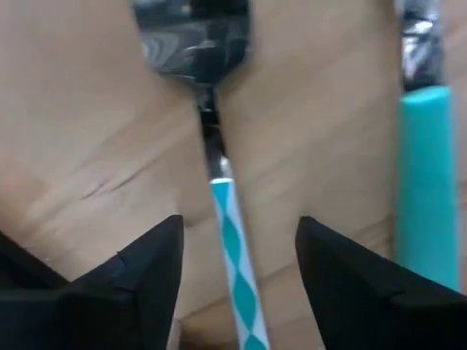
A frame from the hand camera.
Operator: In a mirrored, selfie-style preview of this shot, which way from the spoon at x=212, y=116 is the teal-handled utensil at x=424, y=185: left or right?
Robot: Left
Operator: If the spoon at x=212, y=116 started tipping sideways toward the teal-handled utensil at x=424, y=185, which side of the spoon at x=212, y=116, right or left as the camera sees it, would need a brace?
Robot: Right
